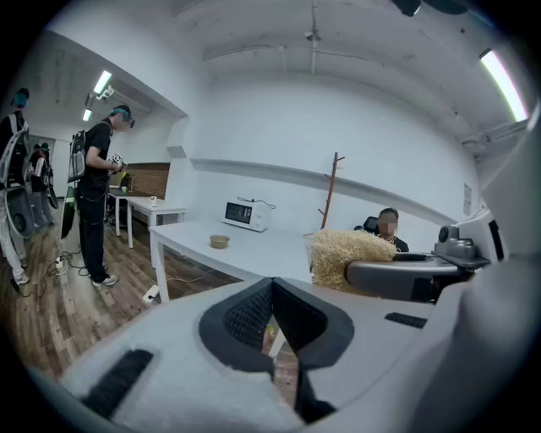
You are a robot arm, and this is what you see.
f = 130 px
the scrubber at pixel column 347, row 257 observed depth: 0.11 m
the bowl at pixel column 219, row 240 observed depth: 0.70 m
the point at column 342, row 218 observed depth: 1.44 m
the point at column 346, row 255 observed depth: 0.11 m
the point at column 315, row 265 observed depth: 0.13 m
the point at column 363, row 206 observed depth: 1.38 m
